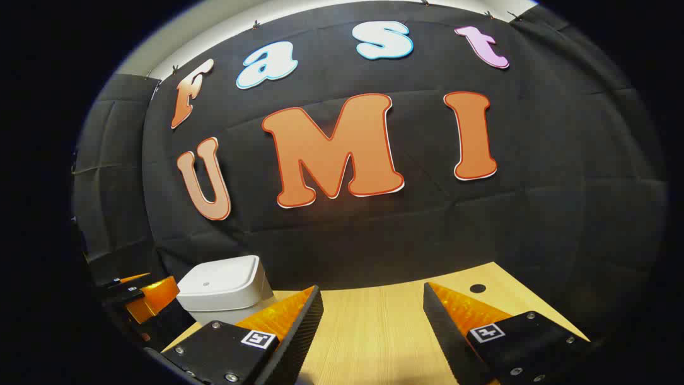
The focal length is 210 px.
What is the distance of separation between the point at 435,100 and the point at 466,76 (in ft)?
0.568

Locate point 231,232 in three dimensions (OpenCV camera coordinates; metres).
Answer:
(-0.381, 0.147, 0.612)

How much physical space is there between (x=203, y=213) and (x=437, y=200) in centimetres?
75.5

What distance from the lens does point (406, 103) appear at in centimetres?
48.8

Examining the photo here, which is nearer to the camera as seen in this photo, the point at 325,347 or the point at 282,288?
the point at 325,347

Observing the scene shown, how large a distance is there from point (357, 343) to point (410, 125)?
63.9 cm

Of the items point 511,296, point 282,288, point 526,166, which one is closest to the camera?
point 511,296

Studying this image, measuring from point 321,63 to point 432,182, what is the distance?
518 mm

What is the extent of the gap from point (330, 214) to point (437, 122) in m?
0.421

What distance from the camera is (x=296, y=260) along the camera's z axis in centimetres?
61.6

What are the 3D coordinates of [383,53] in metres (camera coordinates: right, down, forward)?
(0.108, -0.480, 0.467)

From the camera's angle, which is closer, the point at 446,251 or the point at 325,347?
the point at 325,347

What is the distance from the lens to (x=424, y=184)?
1.710 feet

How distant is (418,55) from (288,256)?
83.3 cm

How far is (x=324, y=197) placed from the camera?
561 millimetres

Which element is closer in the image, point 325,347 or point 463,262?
point 325,347

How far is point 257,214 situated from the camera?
599 mm

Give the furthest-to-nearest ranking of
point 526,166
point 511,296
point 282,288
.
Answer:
point 282,288 → point 526,166 → point 511,296

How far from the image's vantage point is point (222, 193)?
571mm

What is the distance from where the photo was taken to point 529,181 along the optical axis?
0.468m

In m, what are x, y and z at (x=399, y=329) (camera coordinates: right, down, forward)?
(0.127, 0.370, 0.364)

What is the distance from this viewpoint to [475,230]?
524 millimetres

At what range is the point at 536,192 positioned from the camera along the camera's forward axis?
0.469m
